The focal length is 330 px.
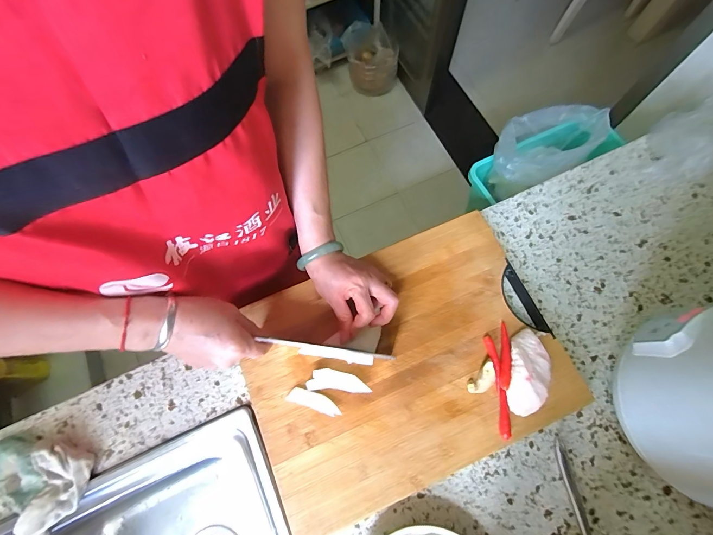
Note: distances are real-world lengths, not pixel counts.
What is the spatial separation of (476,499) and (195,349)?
0.37 m

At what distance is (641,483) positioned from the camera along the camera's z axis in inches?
15.82

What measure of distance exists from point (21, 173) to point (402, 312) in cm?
38.7

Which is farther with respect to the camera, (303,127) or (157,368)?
(157,368)

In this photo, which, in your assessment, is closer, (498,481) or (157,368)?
(498,481)

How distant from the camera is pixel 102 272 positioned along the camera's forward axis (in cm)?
25.1

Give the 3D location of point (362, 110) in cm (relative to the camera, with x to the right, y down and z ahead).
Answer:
(2.6, -72.1, 150.8)

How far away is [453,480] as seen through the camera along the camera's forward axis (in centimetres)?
40.7

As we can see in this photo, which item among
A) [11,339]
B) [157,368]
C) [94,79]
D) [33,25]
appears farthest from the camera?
[157,368]

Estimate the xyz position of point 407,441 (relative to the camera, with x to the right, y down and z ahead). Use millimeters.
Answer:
(62, 212, 400)

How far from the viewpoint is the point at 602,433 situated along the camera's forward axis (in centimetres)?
41.8

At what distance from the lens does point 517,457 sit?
16.32 inches

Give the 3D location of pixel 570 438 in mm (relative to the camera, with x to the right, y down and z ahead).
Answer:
(273, 218, 419)

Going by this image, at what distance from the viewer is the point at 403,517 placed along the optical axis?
0.40 metres

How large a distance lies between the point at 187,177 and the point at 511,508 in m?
0.49

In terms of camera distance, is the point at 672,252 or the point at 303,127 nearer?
the point at 303,127

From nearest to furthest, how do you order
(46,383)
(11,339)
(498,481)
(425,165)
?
(11,339)
(498,481)
(46,383)
(425,165)

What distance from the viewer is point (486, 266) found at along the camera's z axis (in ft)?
1.53

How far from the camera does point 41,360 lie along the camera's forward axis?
3.512 feet

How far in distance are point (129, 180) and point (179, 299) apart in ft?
0.51

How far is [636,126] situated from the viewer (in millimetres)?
753

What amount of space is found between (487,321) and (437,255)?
4.42 inches

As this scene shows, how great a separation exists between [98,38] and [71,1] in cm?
1.4
